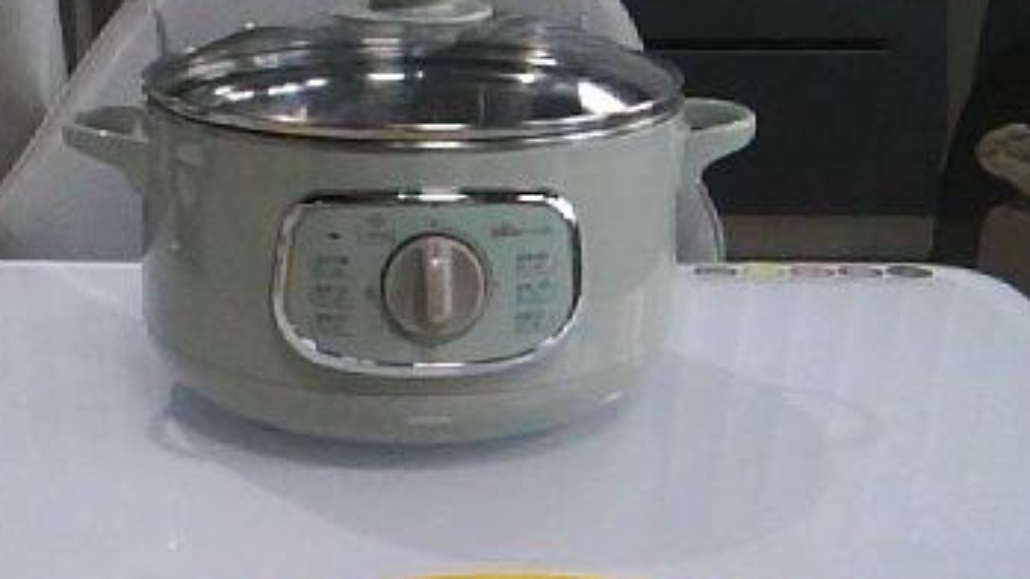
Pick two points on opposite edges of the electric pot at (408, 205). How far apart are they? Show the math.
Real size ≈ 25.8 cm
Edges: (149, 69), (651, 351)
Size in pixels = √((651 - 149)² + (351 - 69)²) = 576 px
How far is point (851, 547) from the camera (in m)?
0.550
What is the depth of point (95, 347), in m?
0.745
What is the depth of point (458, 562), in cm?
53.7
